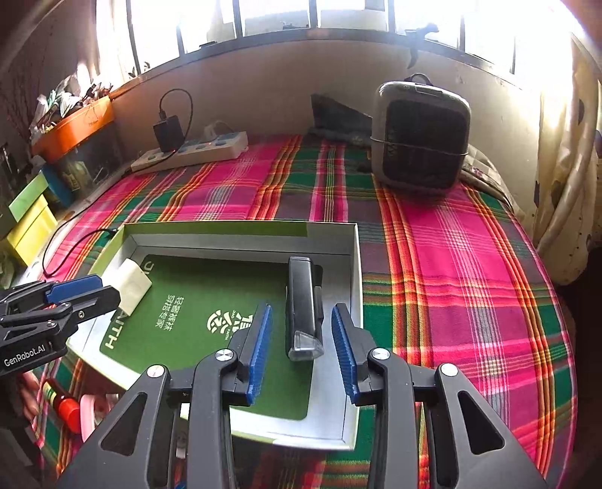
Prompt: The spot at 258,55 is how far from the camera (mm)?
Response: 305

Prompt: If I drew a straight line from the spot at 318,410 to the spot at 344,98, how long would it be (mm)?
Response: 446

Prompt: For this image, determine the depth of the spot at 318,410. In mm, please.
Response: 116

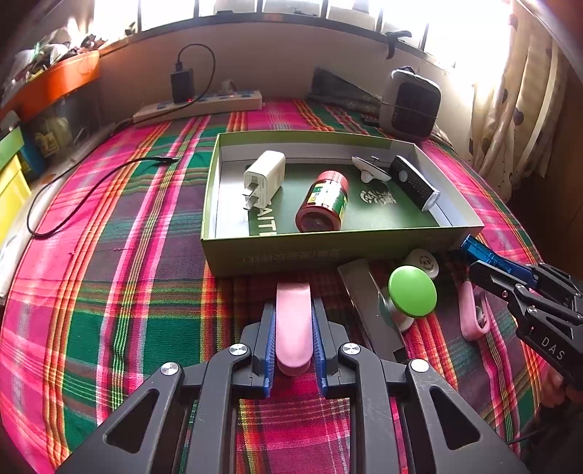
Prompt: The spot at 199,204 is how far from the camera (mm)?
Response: 183

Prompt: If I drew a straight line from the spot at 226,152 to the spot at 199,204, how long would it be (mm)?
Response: 72

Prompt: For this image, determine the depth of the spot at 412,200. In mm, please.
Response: 214

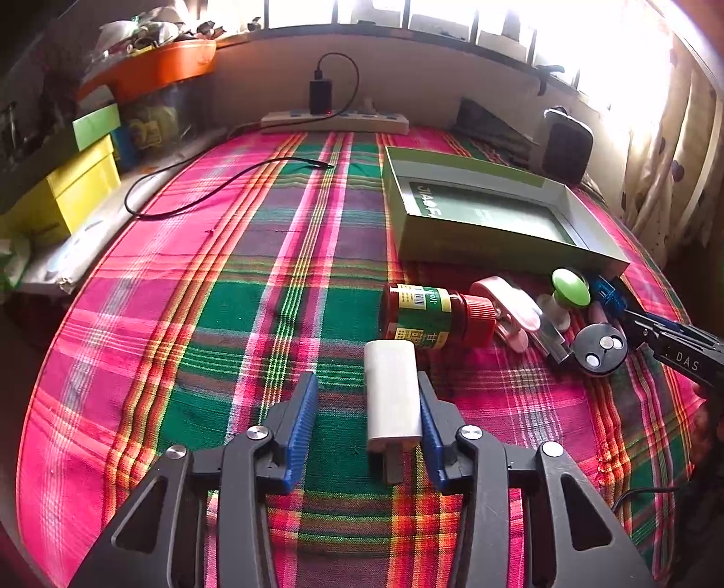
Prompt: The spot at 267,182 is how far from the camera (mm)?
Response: 259

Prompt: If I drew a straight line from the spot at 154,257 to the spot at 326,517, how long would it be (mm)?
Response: 219

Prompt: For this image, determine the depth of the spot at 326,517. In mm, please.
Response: 90

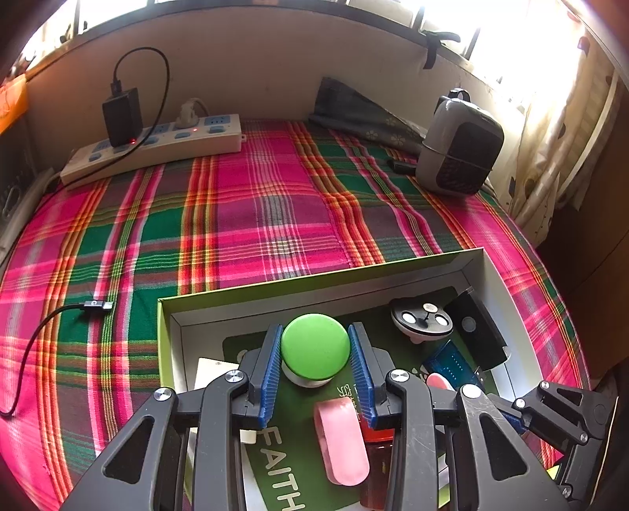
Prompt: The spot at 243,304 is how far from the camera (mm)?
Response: 127

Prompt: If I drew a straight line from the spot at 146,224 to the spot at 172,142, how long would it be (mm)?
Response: 114

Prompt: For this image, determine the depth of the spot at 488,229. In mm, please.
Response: 276

